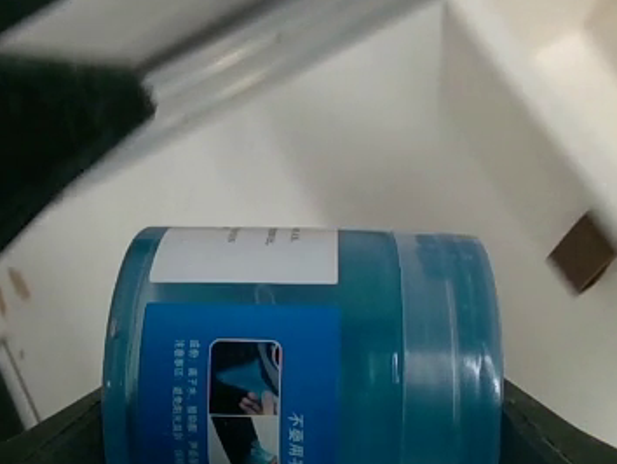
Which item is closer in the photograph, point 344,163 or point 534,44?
point 534,44

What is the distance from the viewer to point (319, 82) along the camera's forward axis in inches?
22.27

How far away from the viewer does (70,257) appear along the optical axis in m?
0.516

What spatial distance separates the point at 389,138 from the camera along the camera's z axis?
1.757 feet

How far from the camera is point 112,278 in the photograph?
505mm

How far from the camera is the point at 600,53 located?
37.4 centimetres

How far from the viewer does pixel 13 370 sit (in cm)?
48.1

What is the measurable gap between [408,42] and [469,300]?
0.485 metres

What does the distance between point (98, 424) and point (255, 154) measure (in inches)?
17.08

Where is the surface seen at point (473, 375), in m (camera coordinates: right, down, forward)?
(0.028, 0.025, 0.116)

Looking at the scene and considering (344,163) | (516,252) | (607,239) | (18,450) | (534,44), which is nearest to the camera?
(18,450)

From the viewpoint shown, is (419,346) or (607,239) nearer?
(419,346)

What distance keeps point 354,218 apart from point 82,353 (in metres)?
0.216

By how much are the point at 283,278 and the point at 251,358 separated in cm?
1.6

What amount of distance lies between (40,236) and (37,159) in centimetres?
41.0

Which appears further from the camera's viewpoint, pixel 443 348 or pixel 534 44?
pixel 534 44

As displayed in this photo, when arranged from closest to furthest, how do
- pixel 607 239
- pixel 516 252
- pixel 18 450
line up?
pixel 18 450 < pixel 607 239 < pixel 516 252

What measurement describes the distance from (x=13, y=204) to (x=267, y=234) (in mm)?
56

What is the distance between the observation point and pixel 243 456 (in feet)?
0.371

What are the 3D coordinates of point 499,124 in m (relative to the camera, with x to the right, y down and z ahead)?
(0.082, -0.045, 0.297)

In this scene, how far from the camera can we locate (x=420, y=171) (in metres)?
0.519

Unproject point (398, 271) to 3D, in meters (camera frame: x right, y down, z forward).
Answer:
(0.016, 0.007, 0.125)

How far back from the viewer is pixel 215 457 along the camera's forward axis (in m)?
0.114
